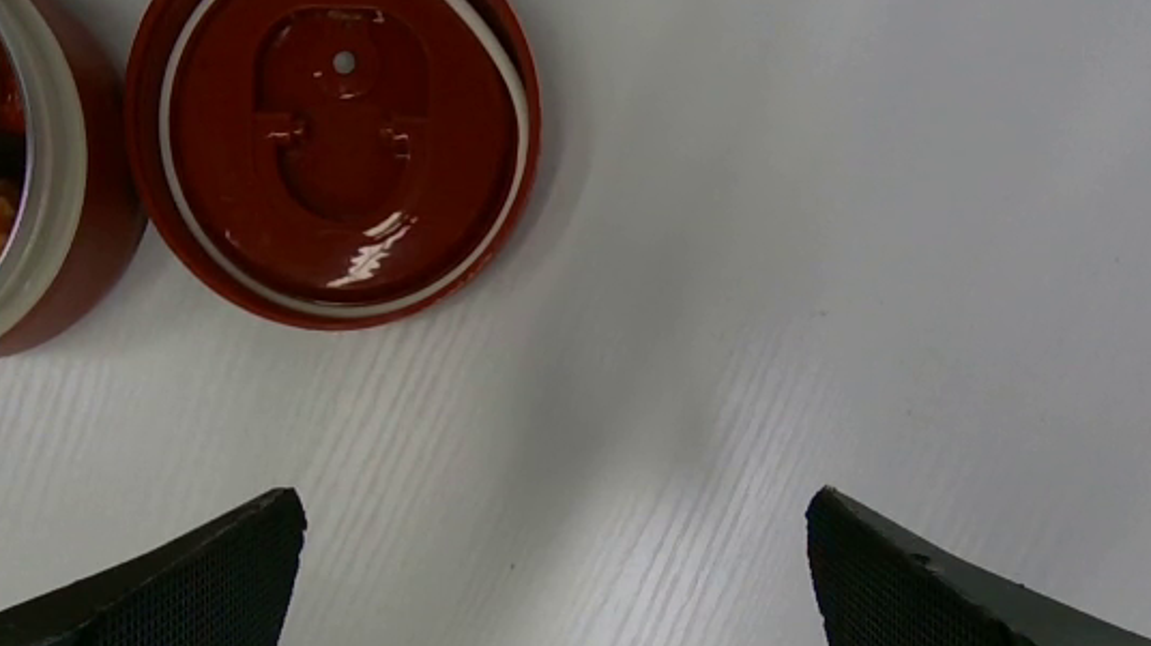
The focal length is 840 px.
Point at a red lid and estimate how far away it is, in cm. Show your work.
Pixel: (333, 97)
Edges: (127, 114), (537, 114)
Apparent span = 537 - 127 = 410 px
Real span ≈ 11.5 cm
Depth = focal length * real span / apparent span = 840 * 11.5 / 410 = 23.6 cm
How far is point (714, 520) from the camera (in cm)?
25.8
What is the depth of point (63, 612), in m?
0.089
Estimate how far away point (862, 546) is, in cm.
12.3
